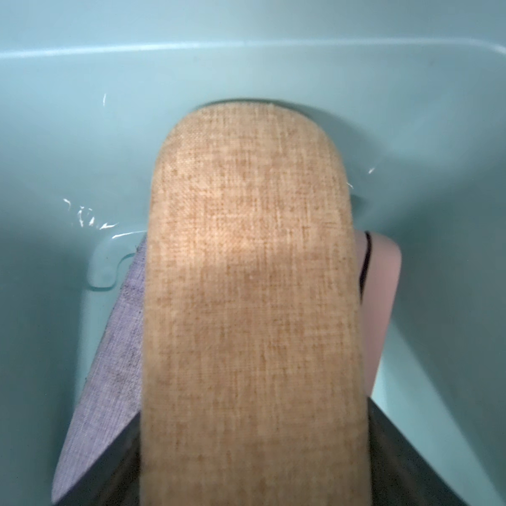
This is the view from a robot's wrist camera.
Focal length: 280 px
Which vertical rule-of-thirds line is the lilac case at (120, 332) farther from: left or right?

right

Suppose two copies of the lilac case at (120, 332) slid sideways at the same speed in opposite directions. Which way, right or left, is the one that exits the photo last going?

right

